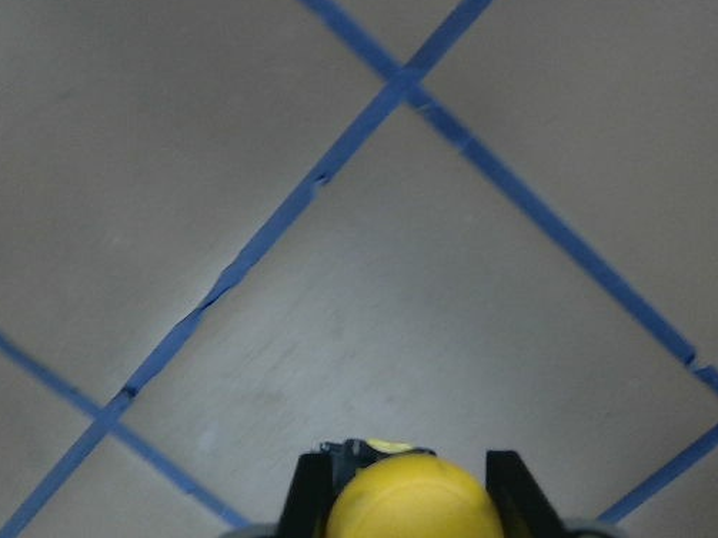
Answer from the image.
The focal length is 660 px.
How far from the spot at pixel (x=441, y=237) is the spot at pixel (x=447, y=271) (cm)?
1.8 cm

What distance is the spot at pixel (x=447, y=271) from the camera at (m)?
0.328 m

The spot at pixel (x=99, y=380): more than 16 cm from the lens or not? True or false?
true

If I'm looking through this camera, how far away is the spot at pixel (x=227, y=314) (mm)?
344 mm

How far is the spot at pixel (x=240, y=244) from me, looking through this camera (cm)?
33.1 cm

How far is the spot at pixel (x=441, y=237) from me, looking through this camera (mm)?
322 mm

